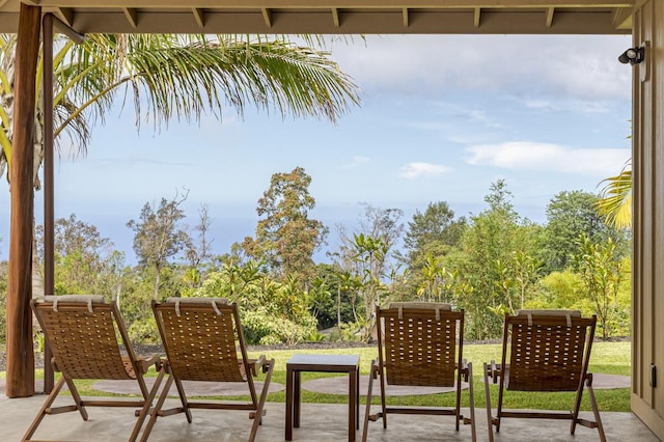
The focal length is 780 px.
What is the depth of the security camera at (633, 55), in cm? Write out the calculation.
Opposite edges: (617, 59), (645, 54)
Real size ≈ 20.6 cm
Size in pixels = √((645 − 617)² + (59 − 54)²) = 28 px
Depth = focal length × real size ÷ size in pixels = 780 × 20.6 ÷ 28 = 573.9 cm
